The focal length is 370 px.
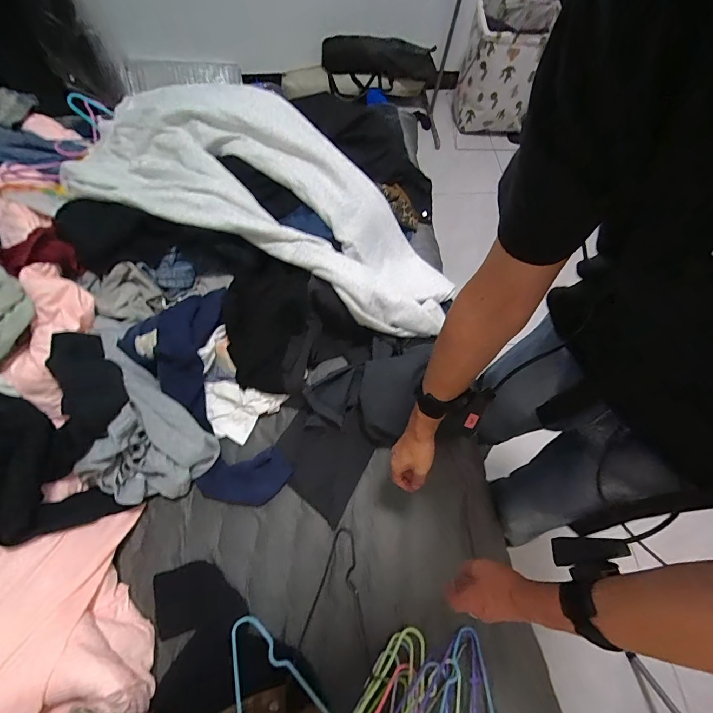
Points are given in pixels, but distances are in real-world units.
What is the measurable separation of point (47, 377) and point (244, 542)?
0.477 meters

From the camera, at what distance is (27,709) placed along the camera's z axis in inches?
19.57

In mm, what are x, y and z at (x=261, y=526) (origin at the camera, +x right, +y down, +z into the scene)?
(-184, 328, 712)

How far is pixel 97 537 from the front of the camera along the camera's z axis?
656 mm

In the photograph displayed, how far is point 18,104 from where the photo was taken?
1.087 meters

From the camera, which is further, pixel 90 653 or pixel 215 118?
pixel 215 118

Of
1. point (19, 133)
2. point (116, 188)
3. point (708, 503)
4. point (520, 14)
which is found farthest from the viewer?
point (520, 14)

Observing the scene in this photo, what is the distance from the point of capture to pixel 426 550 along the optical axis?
706mm

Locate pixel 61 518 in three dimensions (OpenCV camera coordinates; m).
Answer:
(-0.509, 0.279, 0.637)

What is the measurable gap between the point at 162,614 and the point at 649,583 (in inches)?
30.05

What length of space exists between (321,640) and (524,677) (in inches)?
13.73

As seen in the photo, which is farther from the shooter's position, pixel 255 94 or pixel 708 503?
pixel 255 94

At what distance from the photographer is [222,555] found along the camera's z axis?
27.21 inches

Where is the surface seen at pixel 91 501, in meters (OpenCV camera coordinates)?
(-0.484, 0.265, 0.674)

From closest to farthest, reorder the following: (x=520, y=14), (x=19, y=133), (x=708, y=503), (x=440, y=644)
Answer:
(x=708, y=503) < (x=440, y=644) < (x=19, y=133) < (x=520, y=14)

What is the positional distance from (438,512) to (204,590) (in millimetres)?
476

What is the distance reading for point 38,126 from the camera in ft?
3.631

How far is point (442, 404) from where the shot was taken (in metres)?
0.484

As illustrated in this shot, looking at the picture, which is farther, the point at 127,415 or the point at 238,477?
the point at 238,477

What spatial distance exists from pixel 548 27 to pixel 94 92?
7.728 ft

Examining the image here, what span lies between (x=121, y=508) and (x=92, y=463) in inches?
4.97

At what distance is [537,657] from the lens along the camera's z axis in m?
0.643

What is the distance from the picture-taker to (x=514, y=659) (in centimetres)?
63.7
